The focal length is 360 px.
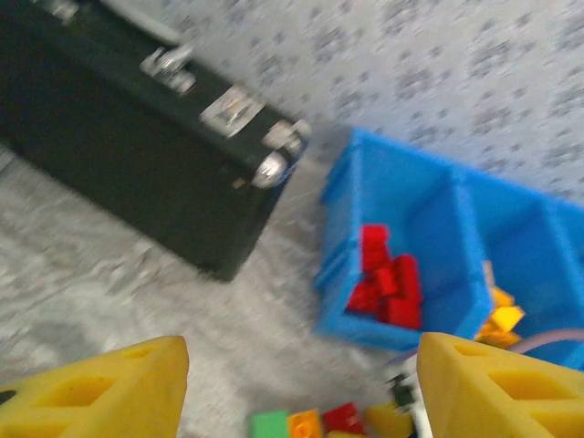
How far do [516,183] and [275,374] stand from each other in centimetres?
40.5

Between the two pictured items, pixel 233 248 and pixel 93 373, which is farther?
pixel 233 248

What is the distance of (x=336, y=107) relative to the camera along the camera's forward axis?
498 mm

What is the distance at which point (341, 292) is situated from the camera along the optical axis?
344mm

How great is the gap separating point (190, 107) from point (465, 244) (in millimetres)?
326

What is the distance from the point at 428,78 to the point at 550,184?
0.851 feet

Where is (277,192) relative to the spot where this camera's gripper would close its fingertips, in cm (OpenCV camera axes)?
(-1.5, -5.6, 17.6)

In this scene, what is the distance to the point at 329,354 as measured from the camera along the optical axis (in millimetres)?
401

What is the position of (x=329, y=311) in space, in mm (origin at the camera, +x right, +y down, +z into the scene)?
(34, 93, 361)

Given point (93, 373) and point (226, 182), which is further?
point (226, 182)

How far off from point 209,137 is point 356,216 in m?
0.188

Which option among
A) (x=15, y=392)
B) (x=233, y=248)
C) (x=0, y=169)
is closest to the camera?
(x=15, y=392)

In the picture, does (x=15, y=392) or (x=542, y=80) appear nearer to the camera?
(x=15, y=392)

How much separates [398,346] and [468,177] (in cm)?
24.3

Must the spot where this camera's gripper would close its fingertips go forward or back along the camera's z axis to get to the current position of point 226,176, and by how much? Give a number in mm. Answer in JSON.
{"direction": "forward", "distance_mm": 153}

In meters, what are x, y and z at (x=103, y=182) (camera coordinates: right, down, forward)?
(-0.185, -0.036, 0.341)

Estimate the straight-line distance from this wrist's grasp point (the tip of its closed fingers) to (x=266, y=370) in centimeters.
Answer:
30.5

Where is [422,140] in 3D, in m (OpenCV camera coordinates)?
(0.179, -0.114, 0.510)

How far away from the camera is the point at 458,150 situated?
0.509m

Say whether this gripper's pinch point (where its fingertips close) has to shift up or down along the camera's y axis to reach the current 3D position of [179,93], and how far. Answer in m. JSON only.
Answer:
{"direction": "up", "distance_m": 0.118}

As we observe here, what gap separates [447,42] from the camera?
40.0 cm

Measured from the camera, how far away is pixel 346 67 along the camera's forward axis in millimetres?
450

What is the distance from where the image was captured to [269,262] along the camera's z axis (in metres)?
0.438

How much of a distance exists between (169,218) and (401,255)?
29.2 cm

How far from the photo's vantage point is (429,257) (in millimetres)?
461

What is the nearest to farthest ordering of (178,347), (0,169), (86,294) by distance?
(178,347), (86,294), (0,169)

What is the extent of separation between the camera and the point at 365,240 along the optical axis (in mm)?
461
